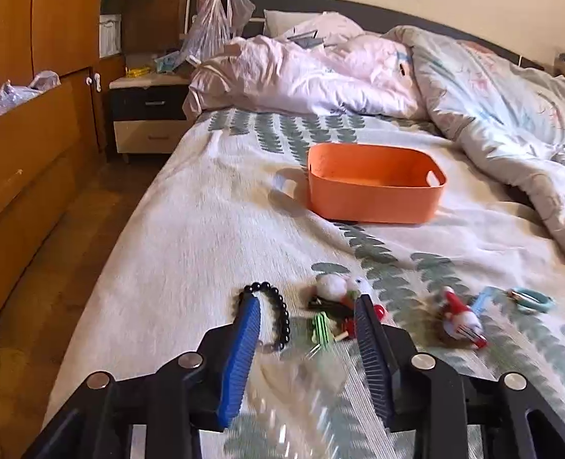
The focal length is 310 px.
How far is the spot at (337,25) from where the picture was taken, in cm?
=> About 109 cm.
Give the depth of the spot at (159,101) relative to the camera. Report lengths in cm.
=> It's about 126 cm away.
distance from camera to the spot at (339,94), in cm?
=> Approximately 79 cm.
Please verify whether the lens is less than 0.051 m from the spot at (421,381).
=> no
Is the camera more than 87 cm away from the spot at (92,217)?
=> yes
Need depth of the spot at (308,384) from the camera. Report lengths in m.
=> Around 0.24 m.
